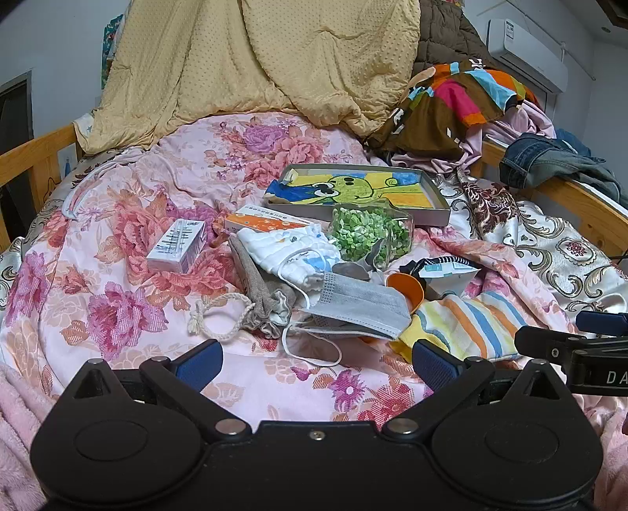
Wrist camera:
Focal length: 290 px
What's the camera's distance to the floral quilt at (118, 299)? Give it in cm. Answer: 26.7 centimeters
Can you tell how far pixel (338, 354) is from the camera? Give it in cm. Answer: 25.3 centimeters
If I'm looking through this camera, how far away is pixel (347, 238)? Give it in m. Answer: 0.433 meters
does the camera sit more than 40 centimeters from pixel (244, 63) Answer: yes
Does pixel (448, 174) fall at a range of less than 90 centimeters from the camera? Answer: yes
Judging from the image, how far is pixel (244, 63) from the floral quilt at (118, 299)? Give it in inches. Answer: 36.3 inches
